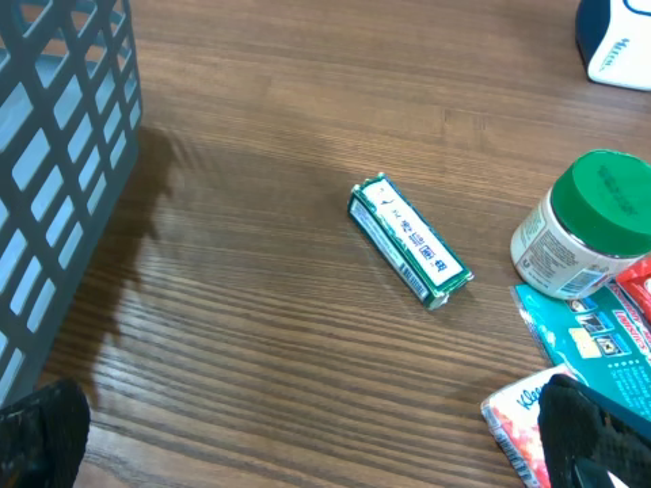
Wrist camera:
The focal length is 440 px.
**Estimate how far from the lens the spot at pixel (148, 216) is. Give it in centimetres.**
around 31.2 cm

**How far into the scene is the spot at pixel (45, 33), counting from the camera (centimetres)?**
around 17.0 cm

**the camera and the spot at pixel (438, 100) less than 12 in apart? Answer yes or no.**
no

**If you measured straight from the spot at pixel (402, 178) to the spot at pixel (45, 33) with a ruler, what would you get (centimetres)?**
around 25.9 cm

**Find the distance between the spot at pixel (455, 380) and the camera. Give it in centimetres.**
around 27.4 cm

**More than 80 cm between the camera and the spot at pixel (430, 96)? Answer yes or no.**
no

